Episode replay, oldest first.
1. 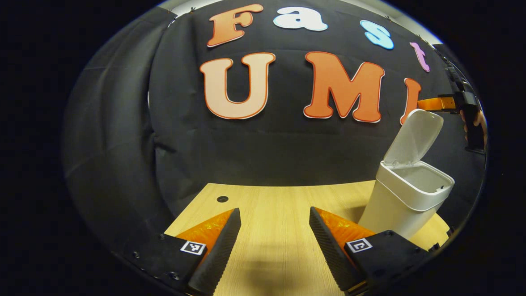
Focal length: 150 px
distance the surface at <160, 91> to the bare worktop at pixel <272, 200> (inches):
27.2
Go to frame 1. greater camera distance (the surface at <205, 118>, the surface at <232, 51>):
surface at <205, 118>
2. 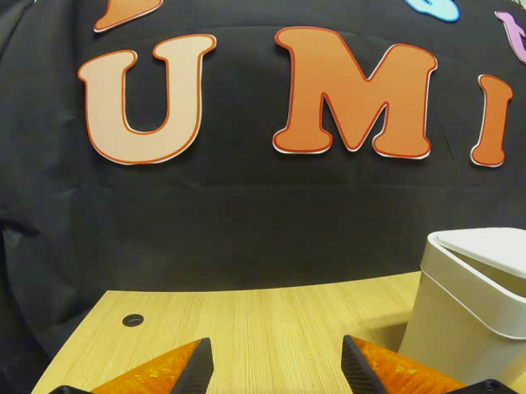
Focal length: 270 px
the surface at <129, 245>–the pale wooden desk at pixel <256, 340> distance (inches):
14.4
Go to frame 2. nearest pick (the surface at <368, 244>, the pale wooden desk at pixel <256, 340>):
pale wooden desk at pixel <256, 340>
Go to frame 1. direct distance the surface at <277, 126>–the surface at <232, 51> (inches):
15.0
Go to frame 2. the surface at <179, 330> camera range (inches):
19.3
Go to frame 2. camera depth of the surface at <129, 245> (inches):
21.6
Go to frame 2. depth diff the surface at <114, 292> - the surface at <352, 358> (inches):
19.3
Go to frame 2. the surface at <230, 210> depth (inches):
21.3
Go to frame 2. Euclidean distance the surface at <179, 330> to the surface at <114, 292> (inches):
9.9
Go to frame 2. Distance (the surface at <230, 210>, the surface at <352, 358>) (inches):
17.7
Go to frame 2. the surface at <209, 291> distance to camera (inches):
24.4
